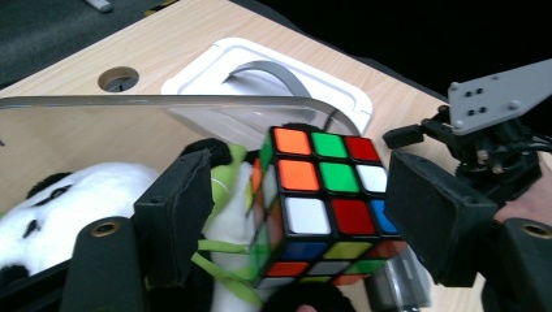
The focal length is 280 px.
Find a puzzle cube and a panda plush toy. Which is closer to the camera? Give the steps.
Puzzle cube: pixel (327, 238), depth ≈ 11.5 cm
Panda plush toy: pixel (90, 194), depth ≈ 14.8 cm
Comparison: 11.5 < 14.8
Closer to the camera: puzzle cube
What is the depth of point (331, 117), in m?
0.183
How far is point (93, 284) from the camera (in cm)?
5.0
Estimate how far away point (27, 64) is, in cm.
122.8
